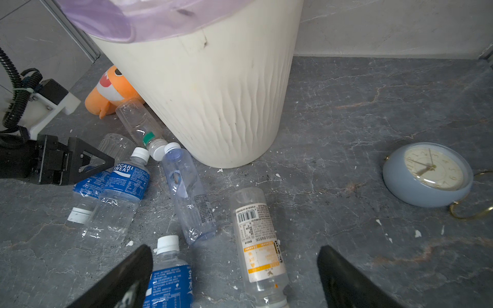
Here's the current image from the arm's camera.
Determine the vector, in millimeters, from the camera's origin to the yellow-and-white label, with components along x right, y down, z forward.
(35, 123, 211)
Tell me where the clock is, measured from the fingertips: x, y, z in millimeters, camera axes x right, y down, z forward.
(262, -22, 139)
